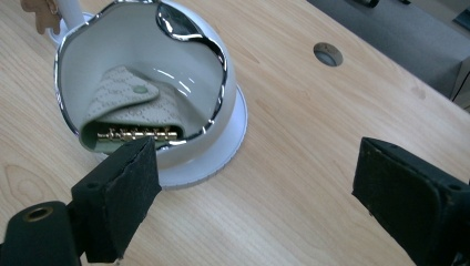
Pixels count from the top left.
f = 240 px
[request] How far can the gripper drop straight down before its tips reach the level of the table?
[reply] ~13.8cm
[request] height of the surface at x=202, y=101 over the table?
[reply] ~5.5cm
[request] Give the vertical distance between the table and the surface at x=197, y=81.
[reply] ~5.6cm
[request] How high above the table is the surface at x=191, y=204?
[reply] ~0.0cm
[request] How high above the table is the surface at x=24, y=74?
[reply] ~0.0cm
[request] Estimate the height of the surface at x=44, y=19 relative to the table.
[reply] ~3.3cm
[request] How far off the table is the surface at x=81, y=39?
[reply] ~8.1cm
